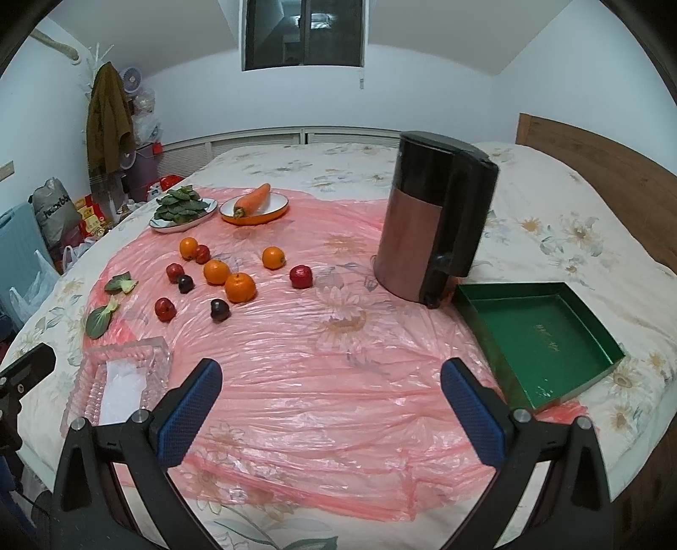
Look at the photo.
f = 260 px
From where this photo was taken, how far away is the box at [538, 339]?
1. 29.6 centimetres 2. 220.0 centimetres 3. 112.8 centimetres 4. 57.8 centimetres
=> 1. 29.6 centimetres
Please compare the spot at [507, 228] and the spot at [482, 330] and say which is nearer to the camera.
1. the spot at [507, 228] 2. the spot at [482, 330]
=> 2. the spot at [482, 330]
what is distance of the spot at [205, 92] to the camera
1. 310.8 centimetres 2. 147.6 centimetres 3. 654.5 centimetres 4. 70.1 centimetres
=> 2. 147.6 centimetres
